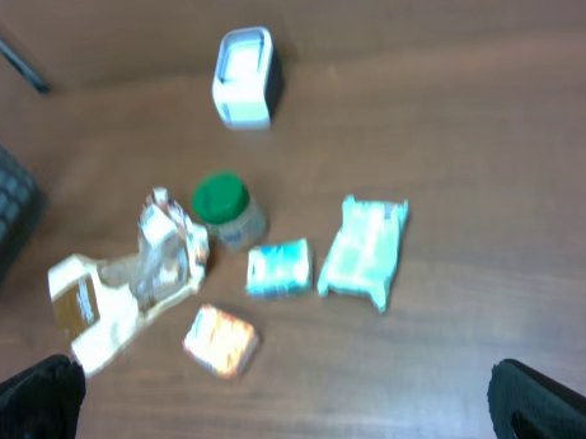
> Can I get the width of the green-lidded jar seen at (225, 208)? [millimetres] Tell me briefly.
About 62mm.
> I'd like the real length of the green-lidded jar seen at (225, 208), please. [millimetres] Tell me briefly.
Probably 94mm.
> Depth reading at the green-lidded jar seen at (225, 208)? [millimetres] Tell me briefly.
Depth: 463mm.
> Please tell me the depth of the small teal packet seen at (279, 269) as seen from the camera. [millimetres] Answer in a sentence.
It's 460mm away.
